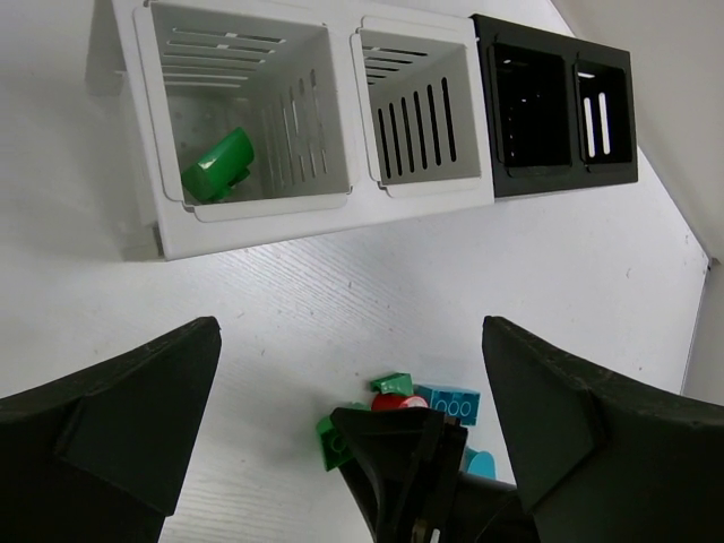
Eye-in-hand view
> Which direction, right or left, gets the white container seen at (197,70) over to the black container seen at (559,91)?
right
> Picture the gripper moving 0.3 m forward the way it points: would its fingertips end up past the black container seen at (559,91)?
yes
